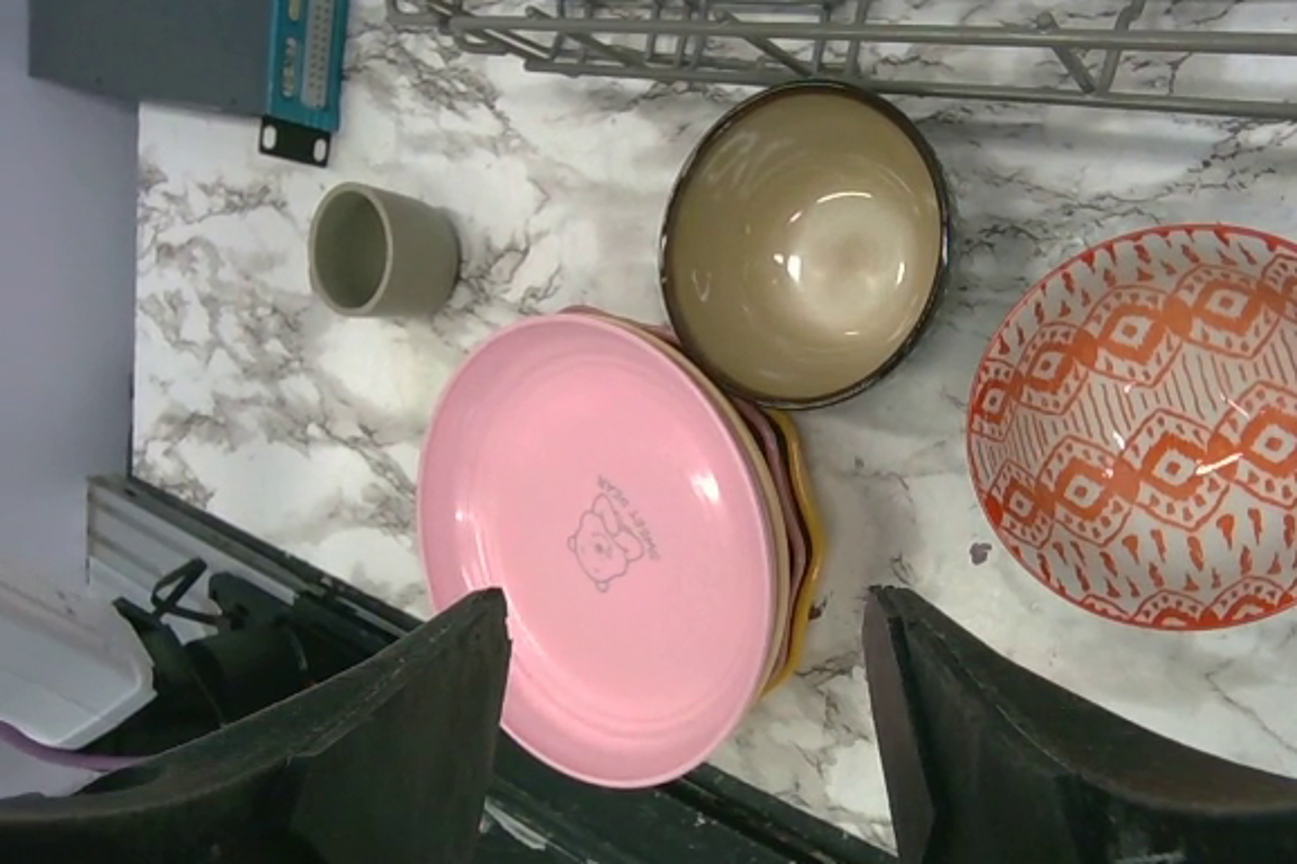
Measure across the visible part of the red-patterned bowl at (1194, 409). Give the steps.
Actual size ≈ 11.7 cm
Edges: (1191, 227), (1191, 629)
Apparent size = 629 - 227 = 402 px
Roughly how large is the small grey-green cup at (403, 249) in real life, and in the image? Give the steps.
Actual size ≈ 7.7 cm
Edges: (310, 249), (458, 249)
Apparent size = 458 - 310 = 148 px
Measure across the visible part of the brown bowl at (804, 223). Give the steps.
Actual size ≈ 11.0 cm
Edges: (767, 401), (846, 86)
Apparent size = √((846 - 767)² + (401 - 86)²) = 325 px
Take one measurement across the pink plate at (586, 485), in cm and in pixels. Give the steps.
Actual size ≈ 19.4 cm
Edges: (485, 344), (714, 749)
Apparent size = √((714 - 485)² + (749 - 344)²) = 465 px
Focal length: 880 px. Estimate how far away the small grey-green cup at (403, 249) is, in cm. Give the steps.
Distance from the camera = focal length × actual size / apparent size = 880 × 7.7 / 148 = 45.8 cm
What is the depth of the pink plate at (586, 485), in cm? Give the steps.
Distance from the camera = focal length × actual size / apparent size = 880 × 19.4 / 465 = 36.7 cm
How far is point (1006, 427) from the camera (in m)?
0.295
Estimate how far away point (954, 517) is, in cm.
34.9
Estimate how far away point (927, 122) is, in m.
0.338
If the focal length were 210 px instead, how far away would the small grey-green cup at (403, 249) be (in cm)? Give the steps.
Distance from the camera = focal length × actual size / apparent size = 210 × 7.7 / 148 = 10.9 cm
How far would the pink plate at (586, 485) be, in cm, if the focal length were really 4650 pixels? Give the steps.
Distance from the camera = focal length × actual size / apparent size = 4650 × 19.4 / 465 = 194.0 cm
